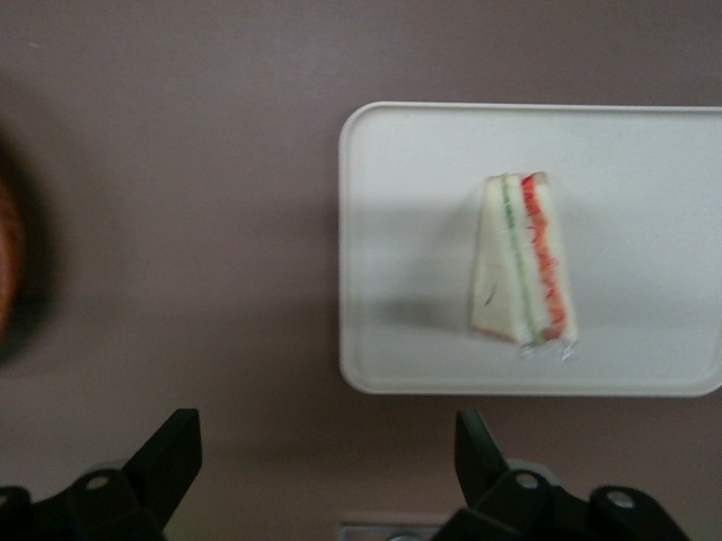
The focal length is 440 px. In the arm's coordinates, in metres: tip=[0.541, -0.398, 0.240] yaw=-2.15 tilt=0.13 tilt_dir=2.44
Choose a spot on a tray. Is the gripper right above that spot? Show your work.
Tray: pixel (384, 249)
Where the gripper would land: (352, 257)
Gap right in the image ≈ 0.028 m
Gap up in the image ≈ 0.007 m
Image right, in the arm's axes = (cos(yaw), sin(yaw)) = (cos(-2.15), sin(-2.15)) = (-0.547, -0.837)
Image up, in the arm's axes = (-sin(yaw), cos(yaw)) = (0.837, -0.547)
Move = gap right × image right + gap up × image up = 0.028 × (-0.547, -0.837) + 0.007 × (0.837, -0.547) = (-0.009, -0.027) m
Goal = tip + move = (0.541, -0.398) + (-0.009, -0.027) = (0.532, -0.425) m
Length of the move = √((-0.009)² + (-0.027)²) = 0.028 m
Lined up (within 0.02 m)? 0.028 ≥ 0.02, so no
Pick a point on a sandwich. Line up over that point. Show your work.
Sandwich: pixel (521, 263)
Where the gripper would land: (352, 257)
Gap right in the image ≈ 0.127 m
Gap up in the image ≈ 0.012 m
Image right, in the arm's axes = (cos(yaw), sin(yaw)) = (cos(-2.15), sin(-2.15)) = (-0.547, -0.837)
Image up, in the arm's axes = (-sin(yaw), cos(yaw)) = (0.837, -0.547)
Move = gap right × image right + gap up × image up = 0.127 × (-0.547, -0.837) + 0.012 × (0.837, -0.547) = (-0.059, -0.113) m
Goal = tip + move = (0.541, -0.398) + (-0.059, -0.113) = (0.482, -0.511) m
Length of the move = √((-0.059)² + (-0.113)²) = 0.127 m
Lined up before moving (within 0.02 m)? 0.127 ≥ 0.02, so no
